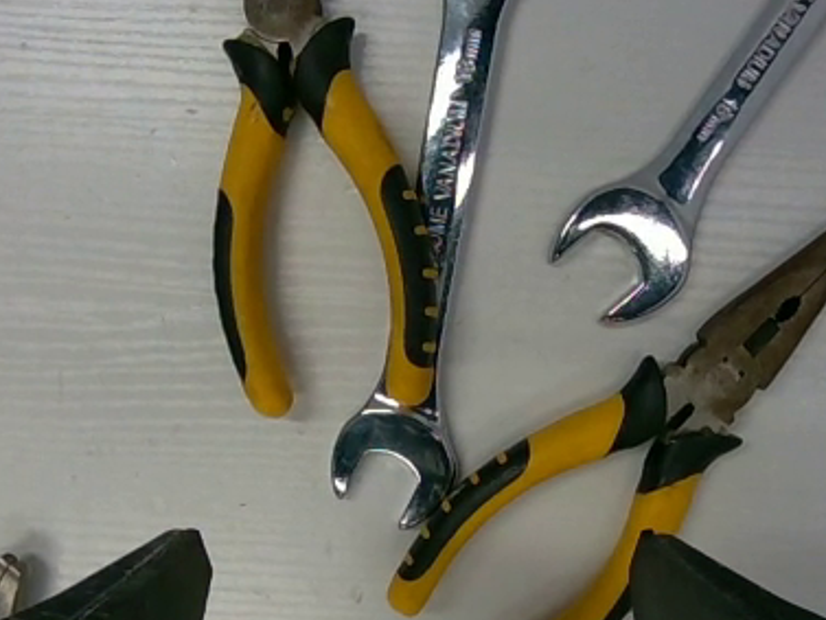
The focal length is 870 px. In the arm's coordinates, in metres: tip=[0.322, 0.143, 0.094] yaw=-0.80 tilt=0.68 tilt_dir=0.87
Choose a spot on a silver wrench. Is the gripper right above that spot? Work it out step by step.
Silver wrench: pixel (651, 209)
Going straight down, the gripper lands at: (445, 448)
Offset right in the picture ~ 0.054 m
Offset up in the picture ~ 0.062 m
Picture right, in the arm's axes = (cos(yaw), sin(yaw)) = (cos(-0.80), sin(-0.80)) = (0.697, -0.717)
Picture up, in the arm's axes = (-sin(yaw), cos(yaw)) = (0.717, 0.697)
Move = offset right * picture right + offset up * picture up = 0.054 * (0.697, -0.717) + 0.062 * (0.717, 0.697) = (0.082, 0.004) m
New position = tip + move = (0.322, 0.143) + (0.082, 0.004) = (0.404, 0.147) m
Length of the move = sqrt(0.082**2 + 0.004**2) = 0.082 m
Lined up (within 0.02 m)? 0.082 >= 0.02, so no
